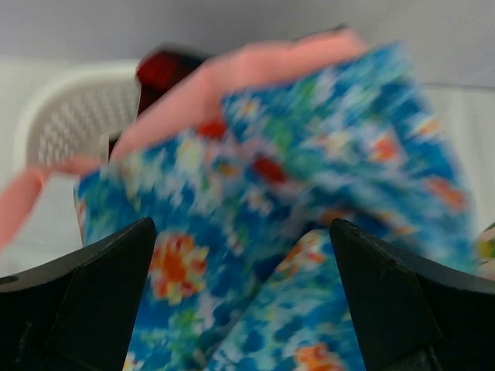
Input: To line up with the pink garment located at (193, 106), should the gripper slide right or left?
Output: Left
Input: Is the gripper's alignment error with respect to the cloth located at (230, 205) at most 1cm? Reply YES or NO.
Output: NO
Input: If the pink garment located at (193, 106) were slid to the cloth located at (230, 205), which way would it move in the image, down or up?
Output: Down
